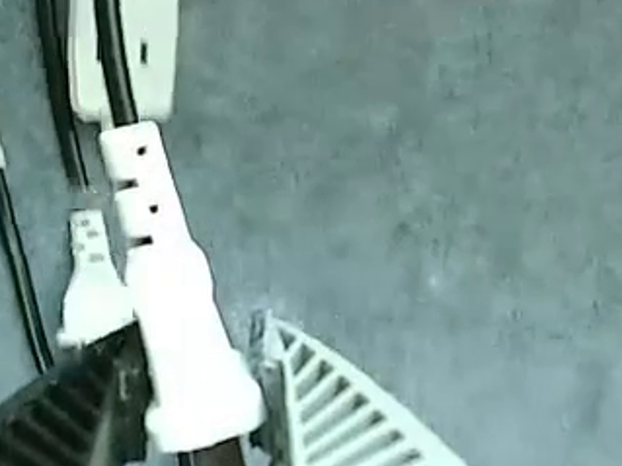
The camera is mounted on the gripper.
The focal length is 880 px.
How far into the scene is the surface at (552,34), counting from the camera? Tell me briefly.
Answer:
I'd say 27.7cm.
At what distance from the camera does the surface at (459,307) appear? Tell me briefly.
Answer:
26.5cm, roughly.
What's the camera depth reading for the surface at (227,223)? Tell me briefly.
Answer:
Maybe 25.7cm.
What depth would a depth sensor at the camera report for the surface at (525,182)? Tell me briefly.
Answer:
The surface at (525,182) sits about 27.2cm away.
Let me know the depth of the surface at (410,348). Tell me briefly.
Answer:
Depth: 26.2cm.
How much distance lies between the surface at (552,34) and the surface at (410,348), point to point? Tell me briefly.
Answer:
Straight line: 10.4cm.
